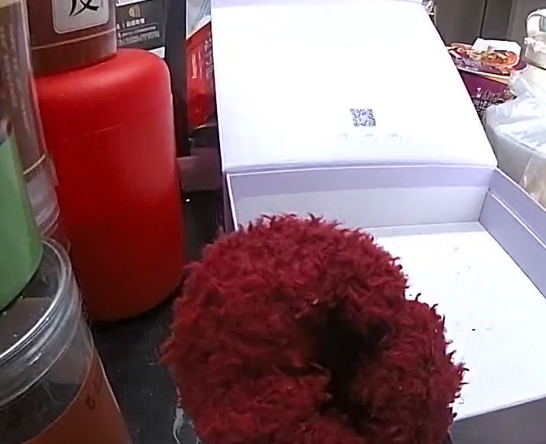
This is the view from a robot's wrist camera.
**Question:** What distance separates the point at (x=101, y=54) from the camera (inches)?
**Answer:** ~9.4 inches

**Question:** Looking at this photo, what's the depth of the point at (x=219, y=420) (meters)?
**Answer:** ~0.084 meters

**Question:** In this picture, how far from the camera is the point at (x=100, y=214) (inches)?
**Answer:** ~9.8 inches

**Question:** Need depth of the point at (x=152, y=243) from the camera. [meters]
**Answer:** ~0.281 meters

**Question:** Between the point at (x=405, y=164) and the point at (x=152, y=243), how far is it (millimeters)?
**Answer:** ~197 millimeters

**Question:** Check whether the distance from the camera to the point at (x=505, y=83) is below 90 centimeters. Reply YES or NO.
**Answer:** YES

